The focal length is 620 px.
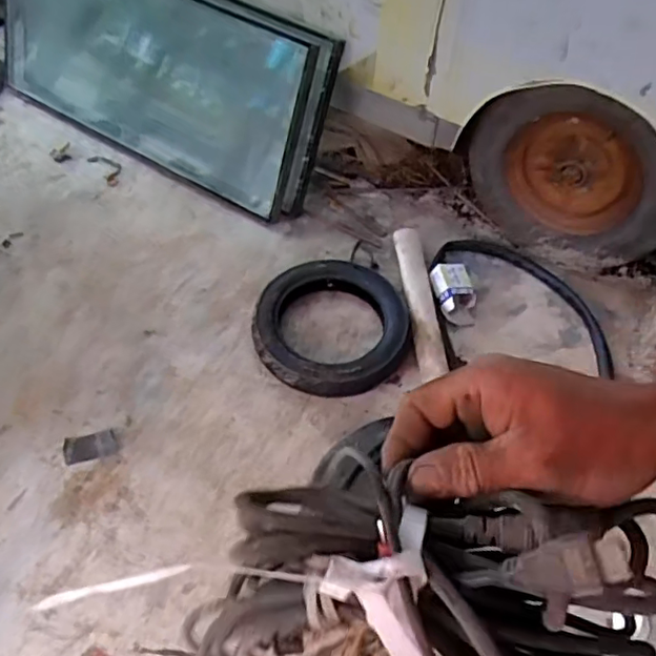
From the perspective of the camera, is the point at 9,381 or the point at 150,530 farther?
the point at 9,381

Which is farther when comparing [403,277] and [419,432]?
[403,277]

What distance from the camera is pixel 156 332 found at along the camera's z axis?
1.470 metres

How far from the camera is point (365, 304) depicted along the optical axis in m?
1.511

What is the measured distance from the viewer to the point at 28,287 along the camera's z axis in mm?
1524

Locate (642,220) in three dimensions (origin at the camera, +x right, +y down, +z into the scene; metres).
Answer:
(0.722, -0.247, 1.426)

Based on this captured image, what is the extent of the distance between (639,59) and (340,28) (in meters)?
0.657

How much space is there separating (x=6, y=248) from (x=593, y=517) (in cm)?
165.9

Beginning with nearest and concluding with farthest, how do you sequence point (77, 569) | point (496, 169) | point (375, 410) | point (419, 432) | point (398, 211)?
point (419, 432) < point (77, 569) < point (375, 410) < point (496, 169) < point (398, 211)

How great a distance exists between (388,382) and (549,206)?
1.960 ft

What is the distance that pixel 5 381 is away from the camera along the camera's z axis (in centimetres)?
137.5

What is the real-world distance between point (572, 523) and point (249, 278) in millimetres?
1423

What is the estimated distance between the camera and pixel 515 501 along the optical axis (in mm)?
268

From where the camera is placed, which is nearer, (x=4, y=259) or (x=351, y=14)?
(x=351, y=14)

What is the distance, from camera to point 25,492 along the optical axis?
4.064 feet

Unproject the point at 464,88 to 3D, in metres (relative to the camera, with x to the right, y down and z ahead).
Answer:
(0.301, -0.528, 1.372)

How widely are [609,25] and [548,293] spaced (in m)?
0.621

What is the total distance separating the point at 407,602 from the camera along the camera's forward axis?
251 millimetres

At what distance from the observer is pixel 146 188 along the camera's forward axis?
1.811m

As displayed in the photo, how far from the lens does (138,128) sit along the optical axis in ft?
8.656

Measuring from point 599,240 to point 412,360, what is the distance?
0.577 m

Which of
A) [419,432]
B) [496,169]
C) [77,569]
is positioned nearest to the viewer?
[419,432]

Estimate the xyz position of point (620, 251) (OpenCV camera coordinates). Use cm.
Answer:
(68.5, -17.8, 145.3)
